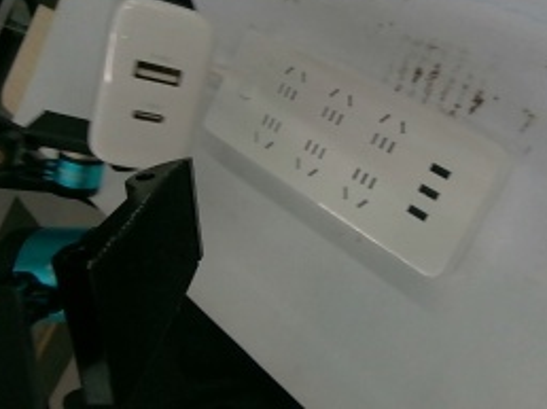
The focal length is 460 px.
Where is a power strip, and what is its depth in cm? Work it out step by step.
Location: (384, 159)
Edge pixels: (318, 203), (387, 89)
Apparent size = √((387 - 318)² + (203 - 89)²) = 133 px
Actual size ≈ 8.5 cm
Depth = focal length × actual size / apparent size = 460 × 8.5 / 133 = 29.4 cm
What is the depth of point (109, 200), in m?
0.436
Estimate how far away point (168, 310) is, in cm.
8.3
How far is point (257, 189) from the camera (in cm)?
35.5
